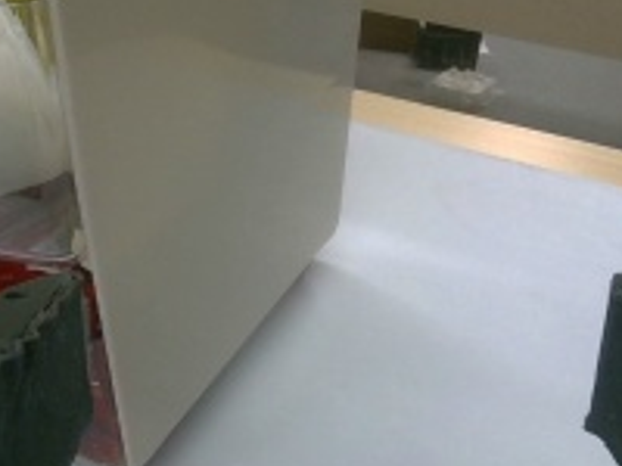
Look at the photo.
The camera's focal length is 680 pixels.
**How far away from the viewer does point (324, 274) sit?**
around 32cm

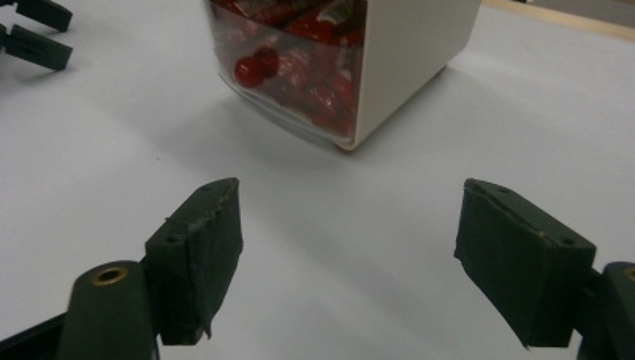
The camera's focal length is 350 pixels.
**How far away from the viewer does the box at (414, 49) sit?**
around 20cm

